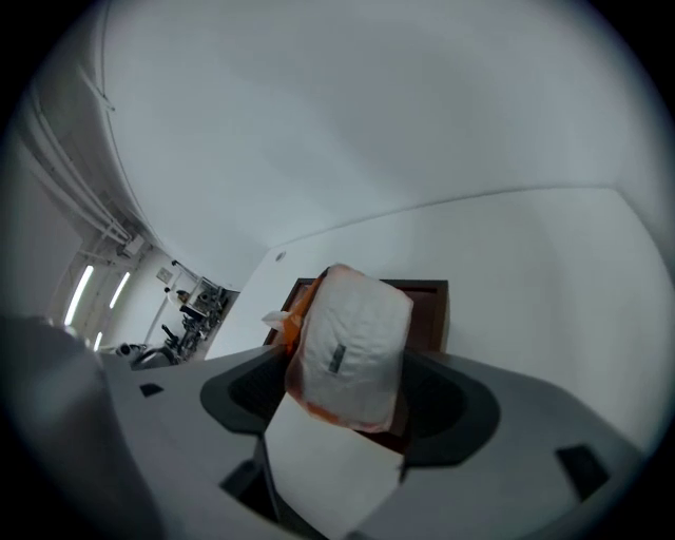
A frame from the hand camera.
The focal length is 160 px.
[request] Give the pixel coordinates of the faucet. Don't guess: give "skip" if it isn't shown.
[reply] skip
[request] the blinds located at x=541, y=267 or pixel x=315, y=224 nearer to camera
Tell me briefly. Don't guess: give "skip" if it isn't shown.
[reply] skip
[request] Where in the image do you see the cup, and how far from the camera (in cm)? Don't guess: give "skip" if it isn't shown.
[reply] skip
